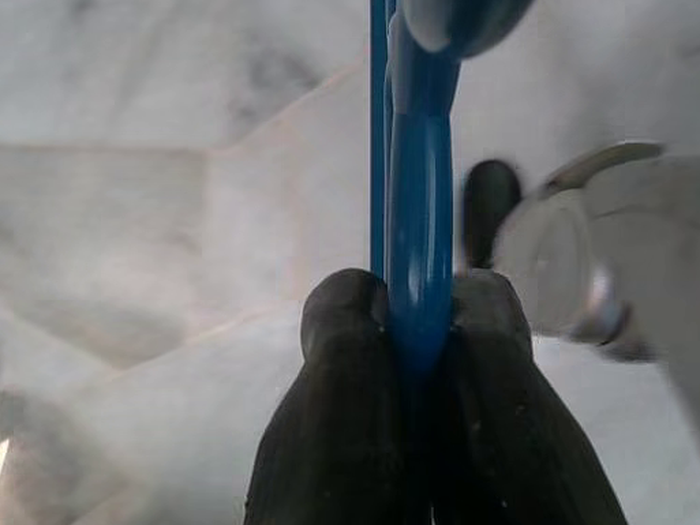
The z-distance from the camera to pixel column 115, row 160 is 0.64m.
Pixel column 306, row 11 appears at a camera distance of 0.59m.
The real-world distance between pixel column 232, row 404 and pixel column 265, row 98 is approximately 0.37m.
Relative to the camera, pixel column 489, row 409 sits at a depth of 0.06m.
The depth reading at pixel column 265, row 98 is 0.61m.
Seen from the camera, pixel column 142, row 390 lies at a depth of 0.69m.
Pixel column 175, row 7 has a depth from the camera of 0.61m.
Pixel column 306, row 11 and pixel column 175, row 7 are 0.15m apart.
